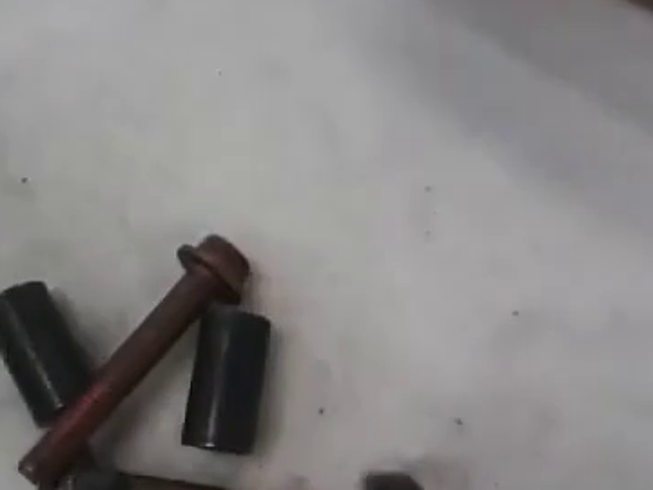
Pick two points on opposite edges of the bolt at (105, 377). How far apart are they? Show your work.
Real span ≈ 7.4 cm
Edges: (18, 465), (235, 248)
Span in the image = √((235 - 18)² + (465 - 248)²) = 307 px
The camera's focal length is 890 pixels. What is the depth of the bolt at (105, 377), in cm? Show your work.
Distance from the camera = focal length · real span / span in the image = 890 · 7.4 / 307 = 21.5 cm
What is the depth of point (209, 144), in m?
0.247
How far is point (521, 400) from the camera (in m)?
0.221
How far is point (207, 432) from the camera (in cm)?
21.2
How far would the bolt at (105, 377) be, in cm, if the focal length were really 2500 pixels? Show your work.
Distance from the camera = focal length · real span / span in the image = 2500 · 7.4 / 307 = 60.3 cm
